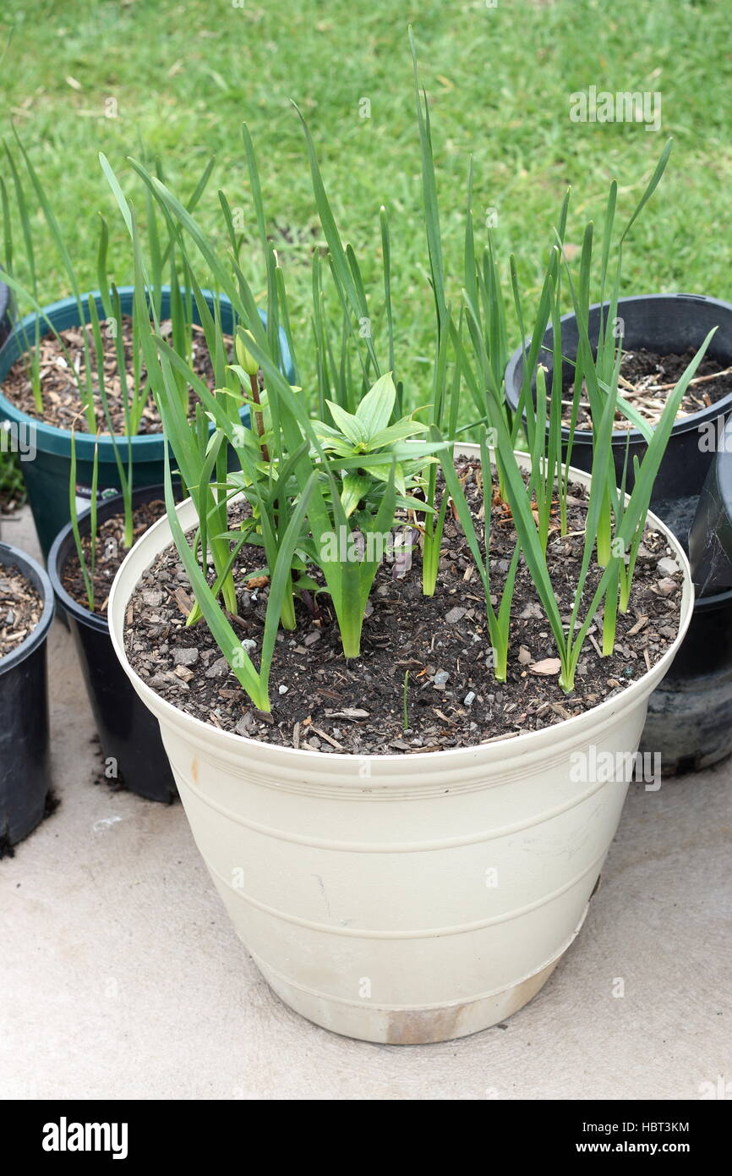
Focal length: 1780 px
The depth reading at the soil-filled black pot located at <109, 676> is 1.51m.
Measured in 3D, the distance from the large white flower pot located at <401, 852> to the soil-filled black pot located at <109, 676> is 0.43m.
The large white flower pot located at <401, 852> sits 1.17m from the camera.
